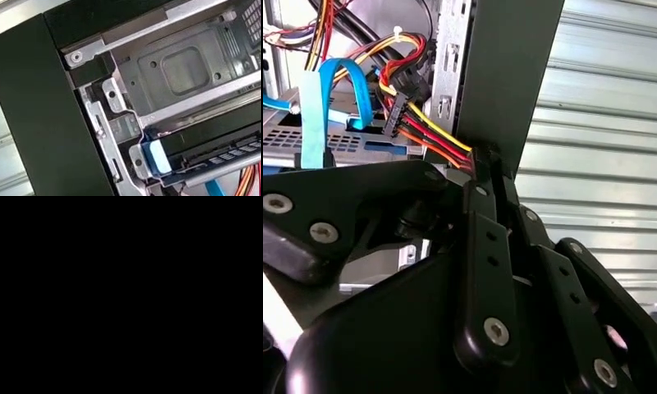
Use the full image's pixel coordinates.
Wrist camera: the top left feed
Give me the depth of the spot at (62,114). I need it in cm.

~16.8 cm.

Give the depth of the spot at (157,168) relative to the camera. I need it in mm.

~173 mm.

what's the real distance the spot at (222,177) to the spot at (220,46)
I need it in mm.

~115 mm.

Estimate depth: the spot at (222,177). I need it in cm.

~32.4 cm.

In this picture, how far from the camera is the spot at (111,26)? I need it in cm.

~17.0 cm.

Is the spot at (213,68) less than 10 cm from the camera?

No.

